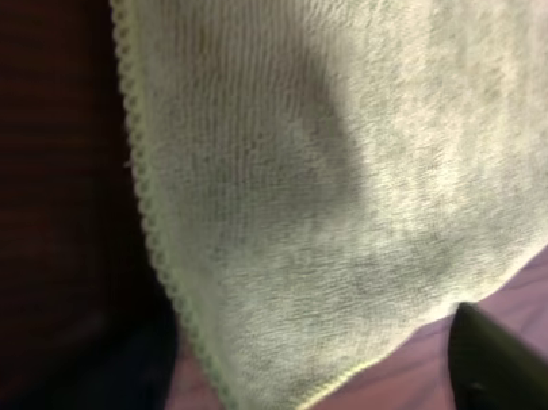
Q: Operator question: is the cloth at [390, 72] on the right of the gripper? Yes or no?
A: Yes.
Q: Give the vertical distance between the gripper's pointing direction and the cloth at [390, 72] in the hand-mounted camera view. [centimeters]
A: 4.0 cm up.
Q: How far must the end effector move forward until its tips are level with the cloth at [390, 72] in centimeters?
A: 5.9 cm.
